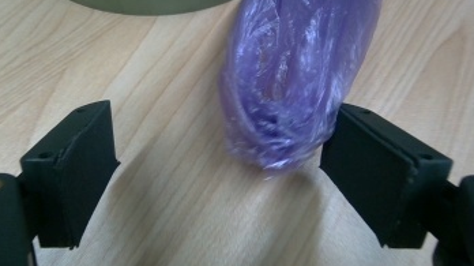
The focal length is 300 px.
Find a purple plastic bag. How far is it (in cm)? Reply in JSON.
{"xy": [307, 17], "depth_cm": 9.2}
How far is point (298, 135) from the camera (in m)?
0.080
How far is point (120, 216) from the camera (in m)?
0.102
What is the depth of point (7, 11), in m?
0.149
